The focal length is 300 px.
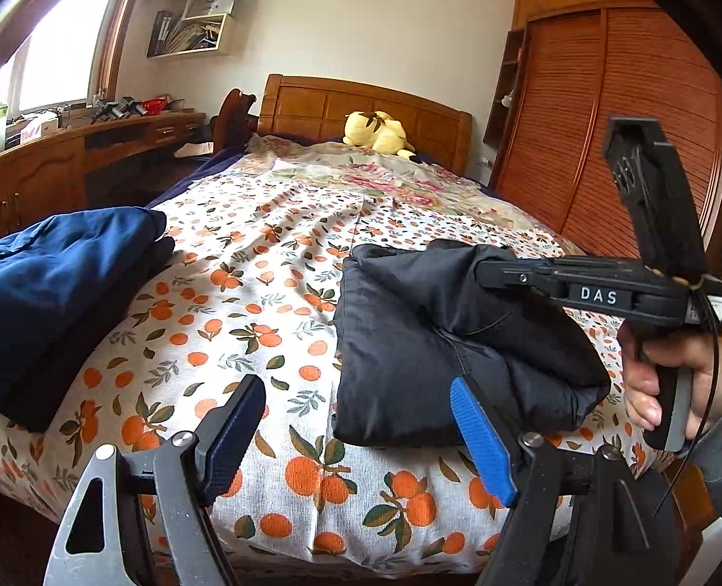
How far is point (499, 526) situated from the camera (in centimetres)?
14.2

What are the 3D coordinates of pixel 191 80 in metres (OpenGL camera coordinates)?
(-1.061, 1.382, -1.294)

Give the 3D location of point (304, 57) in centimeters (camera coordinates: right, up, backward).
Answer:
(-33.5, 144.3, -136.1)

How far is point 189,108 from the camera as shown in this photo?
1390mm

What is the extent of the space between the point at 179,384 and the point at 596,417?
42.3 centimetres

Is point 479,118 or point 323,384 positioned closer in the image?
point 323,384

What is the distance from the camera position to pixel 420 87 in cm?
153.2

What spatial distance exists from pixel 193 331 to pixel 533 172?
1570 millimetres

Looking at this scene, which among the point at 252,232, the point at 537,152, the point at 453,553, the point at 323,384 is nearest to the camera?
the point at 453,553

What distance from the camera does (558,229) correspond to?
1075 millimetres

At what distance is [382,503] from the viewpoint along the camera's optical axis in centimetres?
15.0

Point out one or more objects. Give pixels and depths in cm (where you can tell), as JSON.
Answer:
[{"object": "orange-print bedsheet", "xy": [249, 299], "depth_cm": 31.8}, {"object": "black padded jacket", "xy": [442, 347]}, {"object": "wooden headboard", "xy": [365, 107], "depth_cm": 153.5}, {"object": "wardrobe", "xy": [600, 126]}, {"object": "folded dark blue garment", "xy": [52, 289]}, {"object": "yellow plush toy", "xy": [377, 133], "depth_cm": 146.6}]

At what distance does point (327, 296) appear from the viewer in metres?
0.361

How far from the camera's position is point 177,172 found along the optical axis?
1.049 metres

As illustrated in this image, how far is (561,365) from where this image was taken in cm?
18.8

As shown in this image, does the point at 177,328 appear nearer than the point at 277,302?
Yes

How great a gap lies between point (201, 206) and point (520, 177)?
1499mm

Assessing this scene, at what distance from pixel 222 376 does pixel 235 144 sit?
1262 millimetres
